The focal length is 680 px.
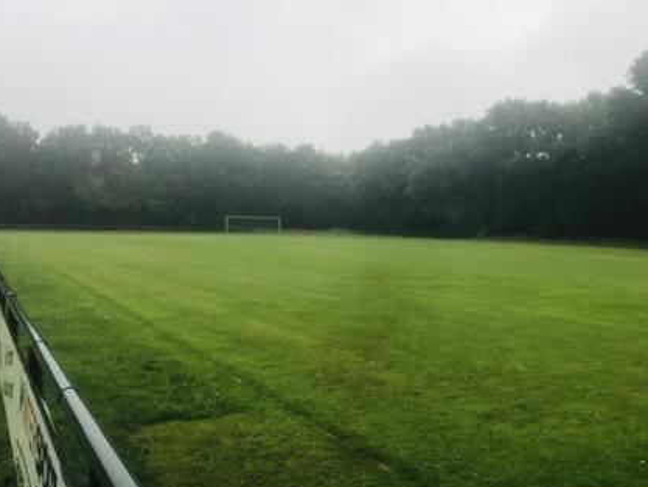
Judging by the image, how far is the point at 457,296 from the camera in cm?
1526

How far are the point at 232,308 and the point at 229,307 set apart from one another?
0.22m

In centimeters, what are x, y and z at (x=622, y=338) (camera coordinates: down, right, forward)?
(144, 451, 1012)

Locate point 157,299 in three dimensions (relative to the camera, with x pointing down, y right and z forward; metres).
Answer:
(1.15, -3.39, 14.17)

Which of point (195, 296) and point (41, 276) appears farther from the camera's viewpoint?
point (41, 276)

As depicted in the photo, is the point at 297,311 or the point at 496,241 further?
the point at 496,241

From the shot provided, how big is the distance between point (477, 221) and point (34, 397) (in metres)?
75.9

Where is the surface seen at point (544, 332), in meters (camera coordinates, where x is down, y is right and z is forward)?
(1.39, 3.46, 10.56)

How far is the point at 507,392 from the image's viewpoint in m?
6.88

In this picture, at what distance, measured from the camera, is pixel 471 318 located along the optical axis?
12.0 meters

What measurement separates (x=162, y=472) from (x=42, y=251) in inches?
1113

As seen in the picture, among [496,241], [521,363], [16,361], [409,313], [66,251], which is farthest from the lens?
[496,241]

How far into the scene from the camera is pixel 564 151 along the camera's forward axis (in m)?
65.9

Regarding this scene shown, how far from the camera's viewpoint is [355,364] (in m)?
8.10

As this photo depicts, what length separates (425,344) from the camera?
31.1 ft

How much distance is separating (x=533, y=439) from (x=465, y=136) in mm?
75199

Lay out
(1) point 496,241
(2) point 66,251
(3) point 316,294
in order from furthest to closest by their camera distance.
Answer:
(1) point 496,241 > (2) point 66,251 > (3) point 316,294

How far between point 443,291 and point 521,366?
8174 millimetres

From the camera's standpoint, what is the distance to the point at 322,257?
30194mm

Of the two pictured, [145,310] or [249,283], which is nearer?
[145,310]

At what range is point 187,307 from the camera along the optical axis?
13.0 m

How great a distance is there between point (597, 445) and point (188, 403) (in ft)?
11.9

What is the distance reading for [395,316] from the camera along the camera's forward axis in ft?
39.6
